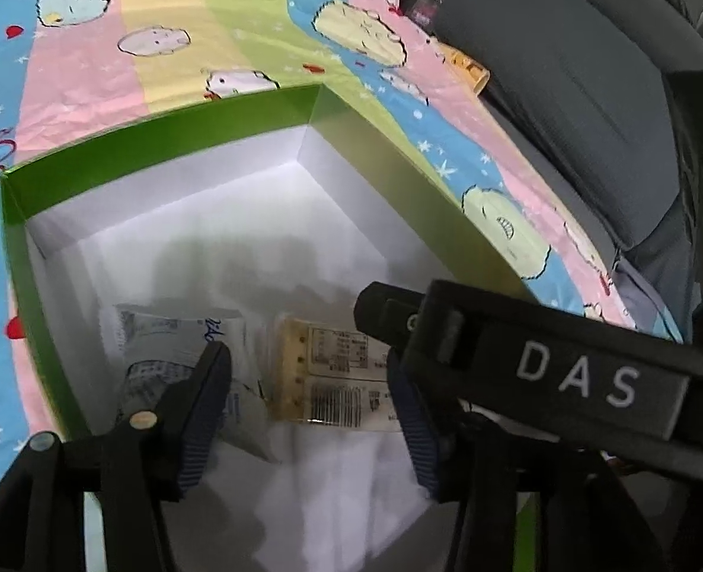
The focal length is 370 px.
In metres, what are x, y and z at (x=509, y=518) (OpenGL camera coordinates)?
(0.029, -0.042, -0.051)

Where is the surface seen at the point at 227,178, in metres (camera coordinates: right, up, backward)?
(-0.082, 0.071, -0.225)

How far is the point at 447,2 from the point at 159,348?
27.38 inches

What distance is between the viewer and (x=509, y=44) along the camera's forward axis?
0.490 m

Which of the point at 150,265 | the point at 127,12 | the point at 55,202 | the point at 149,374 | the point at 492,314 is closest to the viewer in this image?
the point at 492,314

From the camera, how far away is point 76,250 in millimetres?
165

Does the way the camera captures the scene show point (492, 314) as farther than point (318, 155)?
No

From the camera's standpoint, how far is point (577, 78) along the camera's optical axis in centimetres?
47.0

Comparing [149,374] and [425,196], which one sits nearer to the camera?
[149,374]

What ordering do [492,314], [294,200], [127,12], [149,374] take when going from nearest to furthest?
[492,314] → [149,374] → [294,200] → [127,12]

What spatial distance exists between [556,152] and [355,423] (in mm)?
595

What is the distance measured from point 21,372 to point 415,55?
2.090 feet

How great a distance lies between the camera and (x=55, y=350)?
0.104 metres

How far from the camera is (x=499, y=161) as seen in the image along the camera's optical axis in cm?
42.5

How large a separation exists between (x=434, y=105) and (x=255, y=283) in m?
0.385

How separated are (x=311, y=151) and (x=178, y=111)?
0.109 metres

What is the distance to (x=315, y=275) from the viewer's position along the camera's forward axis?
0.219m

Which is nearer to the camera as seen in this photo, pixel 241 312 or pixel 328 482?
pixel 328 482

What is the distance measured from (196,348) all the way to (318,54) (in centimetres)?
39.5

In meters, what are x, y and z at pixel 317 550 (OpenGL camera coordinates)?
(-0.012, -0.128, -0.141)

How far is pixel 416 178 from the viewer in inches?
7.68

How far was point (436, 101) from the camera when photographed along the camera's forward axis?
0.457 metres

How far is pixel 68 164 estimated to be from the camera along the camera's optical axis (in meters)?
0.127
